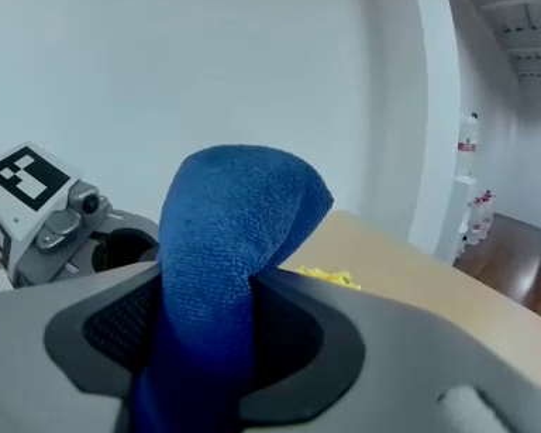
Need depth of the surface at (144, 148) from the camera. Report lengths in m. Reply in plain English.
Depth: 0.559 meters.
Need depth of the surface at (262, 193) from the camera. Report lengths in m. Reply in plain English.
Depth: 0.101 meters.
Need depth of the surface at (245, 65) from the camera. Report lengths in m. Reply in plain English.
Depth: 0.620 meters.
